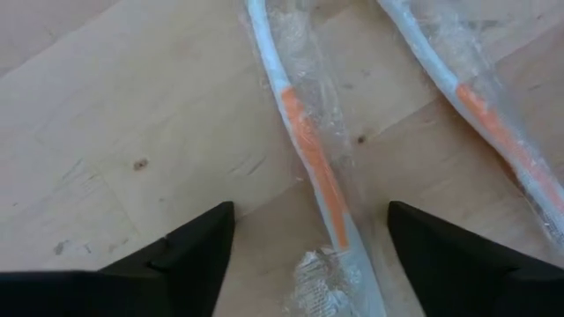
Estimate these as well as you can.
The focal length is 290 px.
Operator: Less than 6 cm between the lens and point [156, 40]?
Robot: No
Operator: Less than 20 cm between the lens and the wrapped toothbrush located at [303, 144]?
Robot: Yes
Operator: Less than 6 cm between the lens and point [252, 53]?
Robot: No
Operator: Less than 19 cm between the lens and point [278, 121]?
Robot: Yes
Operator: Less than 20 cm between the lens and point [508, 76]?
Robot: Yes
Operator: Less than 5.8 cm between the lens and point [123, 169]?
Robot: No
